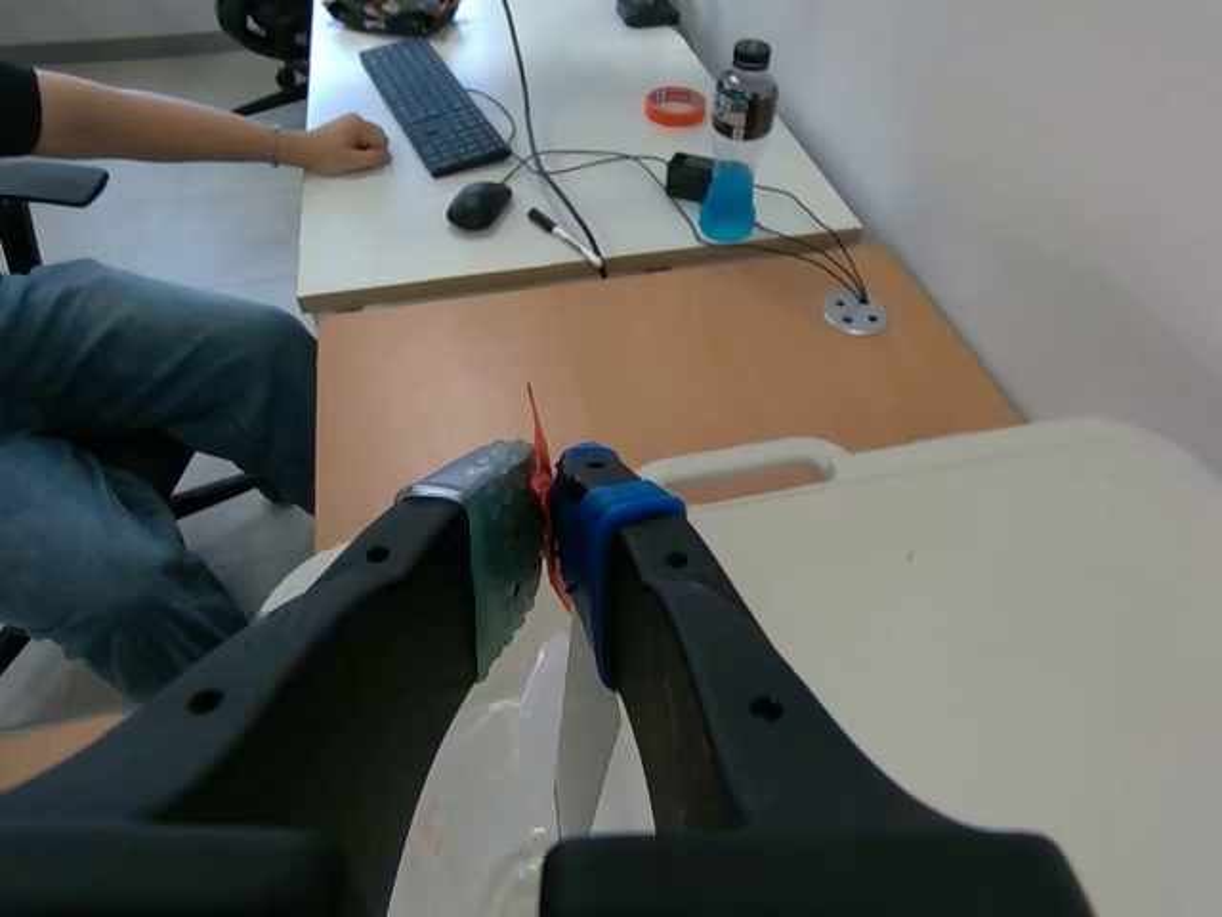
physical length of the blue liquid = 91 millimeters
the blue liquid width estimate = 60 millimeters
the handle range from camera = 443 millimeters
